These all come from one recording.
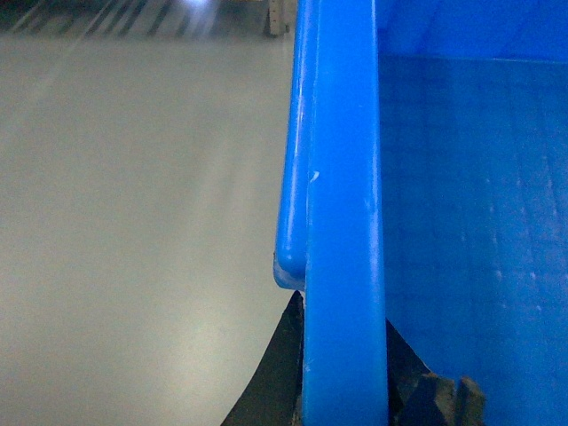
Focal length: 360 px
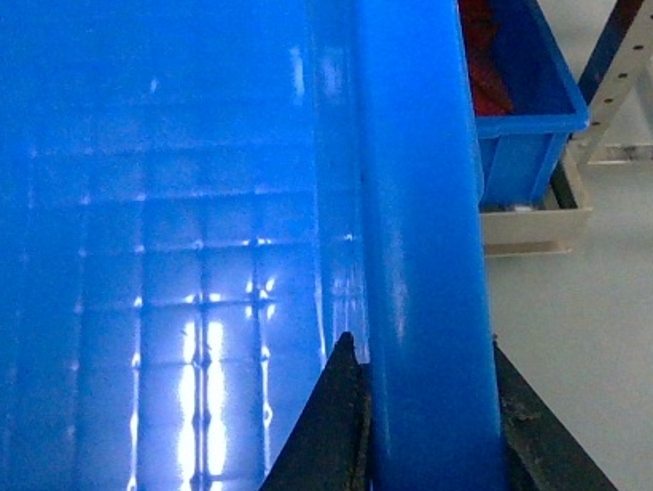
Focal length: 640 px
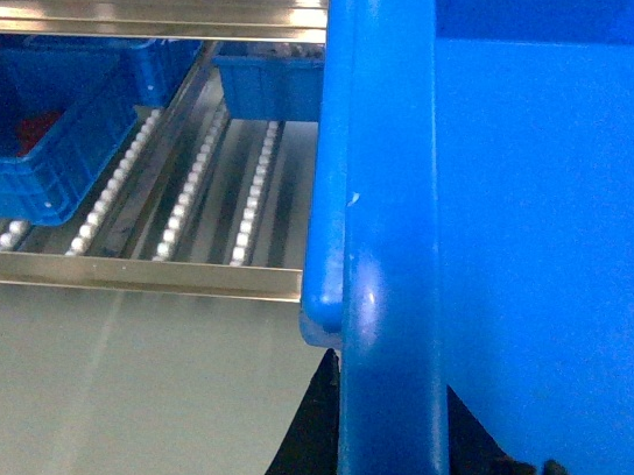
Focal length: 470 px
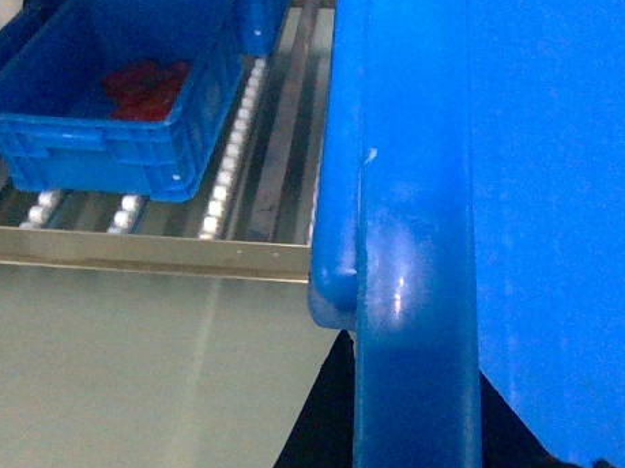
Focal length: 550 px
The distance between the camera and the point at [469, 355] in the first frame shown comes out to 8.2 inches.
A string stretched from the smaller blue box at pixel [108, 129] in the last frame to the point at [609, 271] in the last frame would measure 29.9 inches.
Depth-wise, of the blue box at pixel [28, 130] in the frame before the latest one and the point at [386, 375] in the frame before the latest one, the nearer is the point at [386, 375] in the frame before the latest one.
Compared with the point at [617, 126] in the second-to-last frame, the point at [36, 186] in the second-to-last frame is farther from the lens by 25.0 inches.
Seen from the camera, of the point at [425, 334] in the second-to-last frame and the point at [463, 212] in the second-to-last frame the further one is the point at [463, 212] in the second-to-last frame.
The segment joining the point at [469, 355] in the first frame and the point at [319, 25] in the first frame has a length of 8.0 inches.
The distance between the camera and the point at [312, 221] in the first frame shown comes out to 2.7 inches.
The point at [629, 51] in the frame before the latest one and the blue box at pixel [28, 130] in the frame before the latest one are 49.1 inches apart.
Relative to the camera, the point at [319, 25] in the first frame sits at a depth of 3.3 inches.
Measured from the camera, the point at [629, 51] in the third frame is 11.2 inches away.
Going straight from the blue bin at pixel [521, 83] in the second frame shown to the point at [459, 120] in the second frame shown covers 36.2 inches.
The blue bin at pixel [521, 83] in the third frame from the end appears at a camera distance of 36.7 inches.
